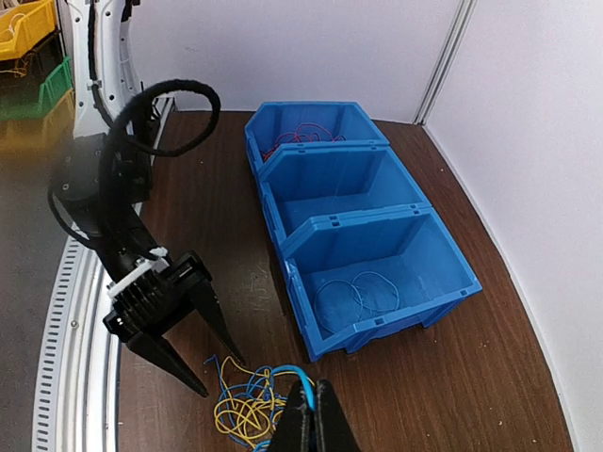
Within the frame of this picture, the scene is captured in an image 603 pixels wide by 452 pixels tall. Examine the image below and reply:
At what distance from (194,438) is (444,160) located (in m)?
0.809

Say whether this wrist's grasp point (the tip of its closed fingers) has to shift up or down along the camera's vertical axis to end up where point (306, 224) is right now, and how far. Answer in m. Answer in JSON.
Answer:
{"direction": "up", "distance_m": 0.054}

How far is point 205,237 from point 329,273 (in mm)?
206

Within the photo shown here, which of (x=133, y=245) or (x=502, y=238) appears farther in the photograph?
(x=502, y=238)

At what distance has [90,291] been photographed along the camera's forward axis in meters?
0.397

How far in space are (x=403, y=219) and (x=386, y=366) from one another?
8.48 inches

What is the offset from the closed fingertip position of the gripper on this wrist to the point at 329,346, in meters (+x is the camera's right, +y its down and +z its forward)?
(0.025, 0.085, 0.255)

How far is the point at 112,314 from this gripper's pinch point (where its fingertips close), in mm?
200

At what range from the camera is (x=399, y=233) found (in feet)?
1.580

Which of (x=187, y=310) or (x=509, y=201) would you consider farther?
(x=509, y=201)

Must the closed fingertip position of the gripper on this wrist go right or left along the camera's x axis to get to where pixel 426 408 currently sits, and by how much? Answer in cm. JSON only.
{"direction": "right", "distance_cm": 16.9}

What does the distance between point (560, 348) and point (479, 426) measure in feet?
0.798

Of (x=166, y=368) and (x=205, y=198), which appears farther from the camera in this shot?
(x=205, y=198)

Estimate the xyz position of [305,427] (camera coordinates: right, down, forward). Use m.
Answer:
(0.000, 0.048, 0.065)

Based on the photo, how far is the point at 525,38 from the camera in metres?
0.493

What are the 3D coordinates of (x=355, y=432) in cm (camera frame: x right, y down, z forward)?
(6.4, 26.9, 34.8)

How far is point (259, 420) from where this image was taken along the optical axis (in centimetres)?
34.1

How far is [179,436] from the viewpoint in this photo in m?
0.307

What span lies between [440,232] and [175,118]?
634 mm

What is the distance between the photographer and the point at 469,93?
0.702 m

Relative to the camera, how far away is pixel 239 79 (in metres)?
0.754

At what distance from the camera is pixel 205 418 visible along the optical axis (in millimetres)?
330

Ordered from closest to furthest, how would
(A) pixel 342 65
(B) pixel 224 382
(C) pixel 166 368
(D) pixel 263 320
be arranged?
(C) pixel 166 368 → (B) pixel 224 382 → (D) pixel 263 320 → (A) pixel 342 65

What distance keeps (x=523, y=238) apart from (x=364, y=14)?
63.4 cm

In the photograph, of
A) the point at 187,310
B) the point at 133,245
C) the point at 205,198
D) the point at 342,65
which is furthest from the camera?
the point at 342,65

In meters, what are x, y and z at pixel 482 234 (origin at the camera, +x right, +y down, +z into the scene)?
(0.385, 0.024, 0.625)

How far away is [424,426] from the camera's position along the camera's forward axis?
1.186 ft
